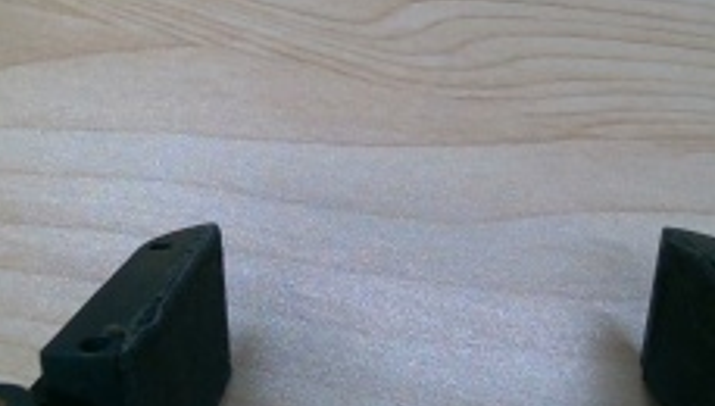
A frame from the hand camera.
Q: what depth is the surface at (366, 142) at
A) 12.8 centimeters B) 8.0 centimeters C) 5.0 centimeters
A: A
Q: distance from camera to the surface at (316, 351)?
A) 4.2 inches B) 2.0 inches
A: A
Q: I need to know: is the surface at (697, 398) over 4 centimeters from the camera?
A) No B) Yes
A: B
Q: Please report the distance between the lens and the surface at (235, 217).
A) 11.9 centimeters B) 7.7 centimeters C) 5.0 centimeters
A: A
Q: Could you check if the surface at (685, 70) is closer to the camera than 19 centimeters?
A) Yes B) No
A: A
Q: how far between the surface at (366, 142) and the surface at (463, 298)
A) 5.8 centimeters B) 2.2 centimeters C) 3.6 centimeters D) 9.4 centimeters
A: C
